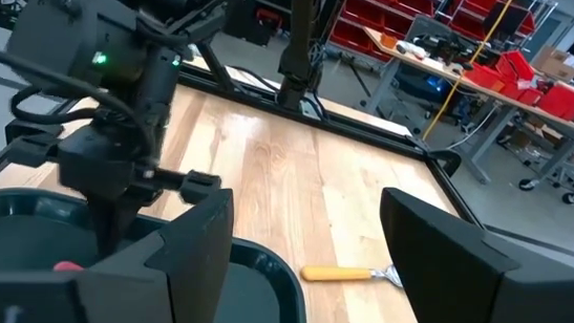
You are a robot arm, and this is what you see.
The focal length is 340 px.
**What's the z-distance of the orange-yellow handle at (315, 273) from the camera, in cm?**
40.4 cm

**The orange-yellow handle at (315, 273), left of the hand or right of it?**
Right

**How far is the orange-yellow handle at (315, 273) from the tool's pointing line, up or down, in the wrist camera image, in cm?**
Down 23.1 cm

